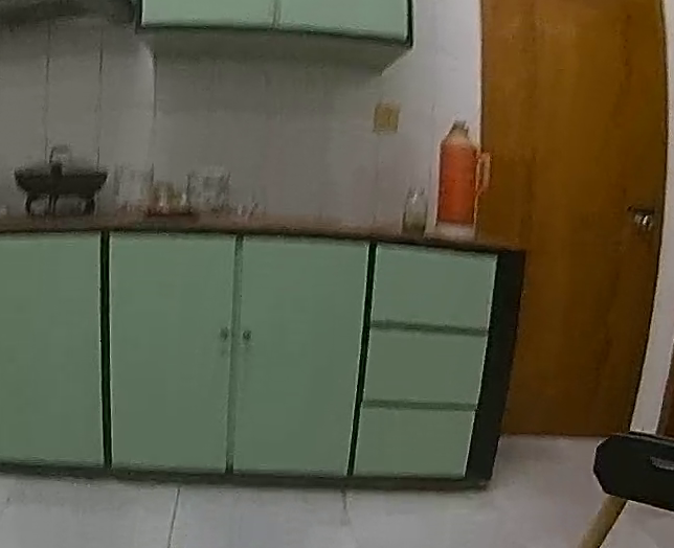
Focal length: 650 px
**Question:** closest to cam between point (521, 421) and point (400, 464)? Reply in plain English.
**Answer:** Point (400, 464) is closer to the camera.

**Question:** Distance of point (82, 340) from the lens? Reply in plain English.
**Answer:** 1.71 m, roughly.

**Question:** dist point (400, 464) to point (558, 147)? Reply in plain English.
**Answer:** About 1.39 m, straight-line.

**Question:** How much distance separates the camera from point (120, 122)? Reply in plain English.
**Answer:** It's about 2.16 m away.

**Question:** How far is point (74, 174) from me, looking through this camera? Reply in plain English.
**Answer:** It's 1.84 m away.

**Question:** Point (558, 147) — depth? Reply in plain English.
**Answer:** About 2.42 m.

